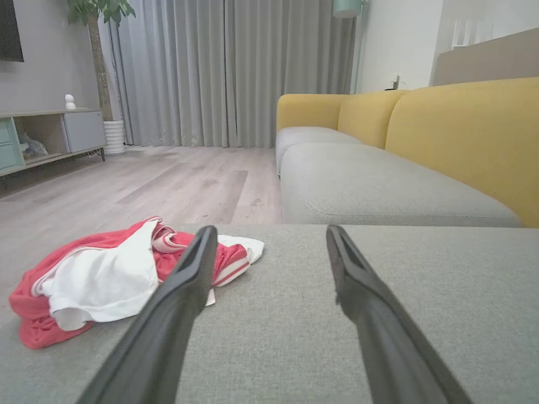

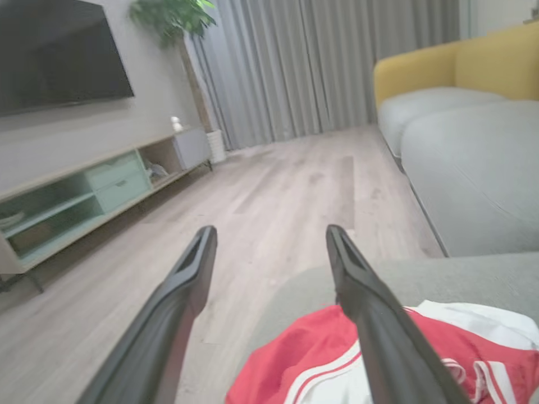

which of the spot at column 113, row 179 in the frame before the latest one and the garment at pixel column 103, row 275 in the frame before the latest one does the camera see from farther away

spot at column 113, row 179 in the frame before the latest one

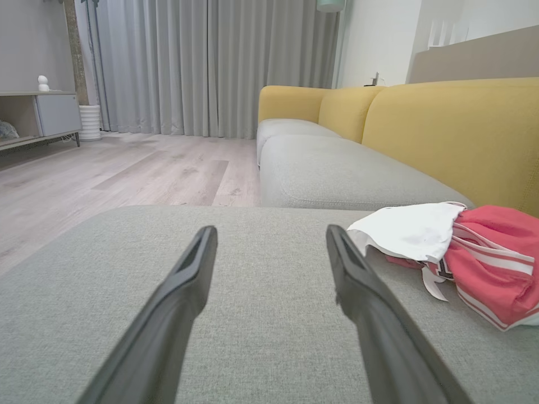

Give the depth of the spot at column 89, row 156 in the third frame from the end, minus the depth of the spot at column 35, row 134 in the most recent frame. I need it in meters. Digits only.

0.85

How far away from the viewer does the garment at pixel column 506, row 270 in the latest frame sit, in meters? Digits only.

0.24

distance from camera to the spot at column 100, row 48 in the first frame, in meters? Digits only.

2.78

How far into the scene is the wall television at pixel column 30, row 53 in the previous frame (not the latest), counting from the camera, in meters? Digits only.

1.62

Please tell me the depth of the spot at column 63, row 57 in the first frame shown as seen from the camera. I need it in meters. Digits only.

2.59

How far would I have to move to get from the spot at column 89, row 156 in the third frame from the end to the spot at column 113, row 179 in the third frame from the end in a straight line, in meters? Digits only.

1.20

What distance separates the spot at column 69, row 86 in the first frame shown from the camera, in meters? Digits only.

2.67

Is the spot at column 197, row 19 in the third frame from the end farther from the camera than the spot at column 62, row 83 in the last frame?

Yes

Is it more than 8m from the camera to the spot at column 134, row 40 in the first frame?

No

